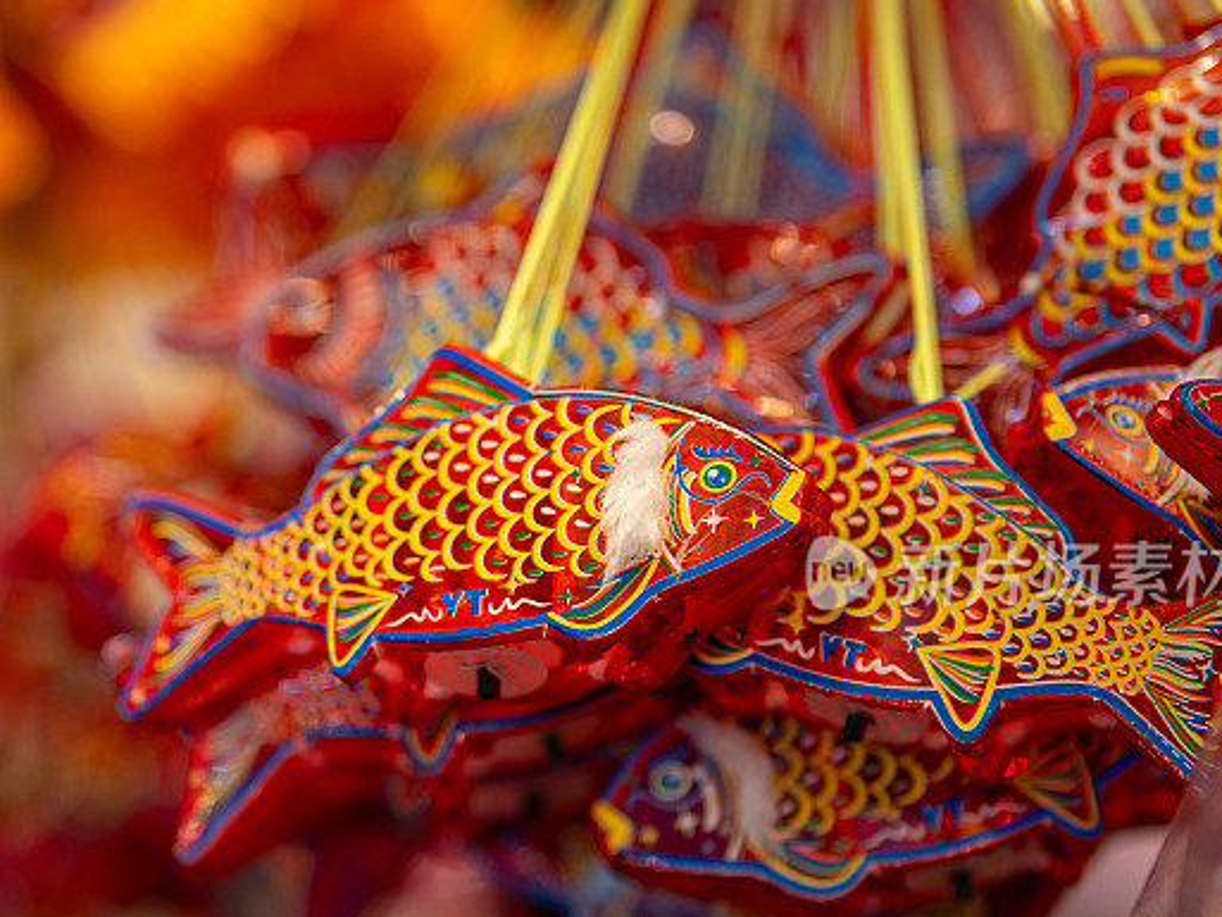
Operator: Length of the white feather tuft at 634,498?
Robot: 0.8 inches
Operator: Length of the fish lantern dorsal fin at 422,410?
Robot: 1.2 inches
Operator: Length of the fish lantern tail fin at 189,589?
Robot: 1.3 inches
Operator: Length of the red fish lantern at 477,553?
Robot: 3.4 inches
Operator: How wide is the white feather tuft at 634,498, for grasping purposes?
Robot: 0.4 inches
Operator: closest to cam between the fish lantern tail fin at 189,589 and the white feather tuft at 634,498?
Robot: The white feather tuft
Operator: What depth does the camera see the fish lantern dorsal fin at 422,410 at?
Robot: 13.9 inches
